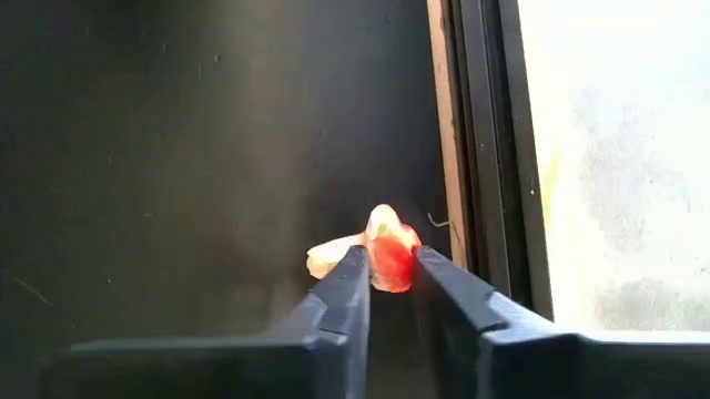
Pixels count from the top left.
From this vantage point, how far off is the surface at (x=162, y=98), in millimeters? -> 129
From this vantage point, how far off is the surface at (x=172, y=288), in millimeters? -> 125
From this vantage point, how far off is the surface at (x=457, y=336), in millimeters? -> 71
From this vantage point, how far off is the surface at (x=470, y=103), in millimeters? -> 120
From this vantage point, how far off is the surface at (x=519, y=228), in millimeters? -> 115
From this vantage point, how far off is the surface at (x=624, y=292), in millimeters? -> 130
